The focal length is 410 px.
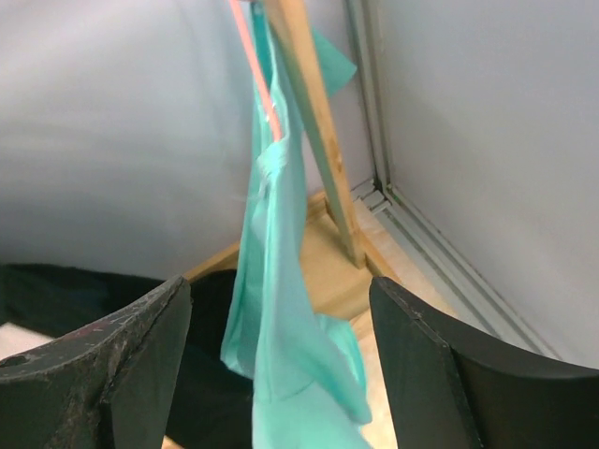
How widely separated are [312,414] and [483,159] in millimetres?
335

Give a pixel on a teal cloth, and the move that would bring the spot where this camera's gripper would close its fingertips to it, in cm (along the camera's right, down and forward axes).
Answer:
(280, 280), offset (-0.4, 0.8, 6.8)

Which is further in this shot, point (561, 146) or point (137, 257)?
point (137, 257)

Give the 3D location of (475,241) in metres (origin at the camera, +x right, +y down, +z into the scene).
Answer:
(0.248, 0.024, 0.572)

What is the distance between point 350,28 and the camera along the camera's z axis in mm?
491

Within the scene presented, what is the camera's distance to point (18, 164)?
449 mm

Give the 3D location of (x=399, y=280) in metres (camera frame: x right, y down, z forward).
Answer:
(0.143, 0.080, 0.584)

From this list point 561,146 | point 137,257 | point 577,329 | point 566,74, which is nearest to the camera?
point 566,74

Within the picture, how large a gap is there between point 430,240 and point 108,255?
1.667 feet

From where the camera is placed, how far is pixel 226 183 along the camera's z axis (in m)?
0.611

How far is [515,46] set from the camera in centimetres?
31.0

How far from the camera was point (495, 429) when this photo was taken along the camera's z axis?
2.49 inches

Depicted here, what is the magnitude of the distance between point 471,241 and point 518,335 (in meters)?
0.143

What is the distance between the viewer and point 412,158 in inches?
23.71

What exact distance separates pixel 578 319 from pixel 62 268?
61.8cm

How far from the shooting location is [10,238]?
1.665ft

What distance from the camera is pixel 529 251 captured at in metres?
0.459

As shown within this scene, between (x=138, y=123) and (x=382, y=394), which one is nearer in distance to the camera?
(x=138, y=123)
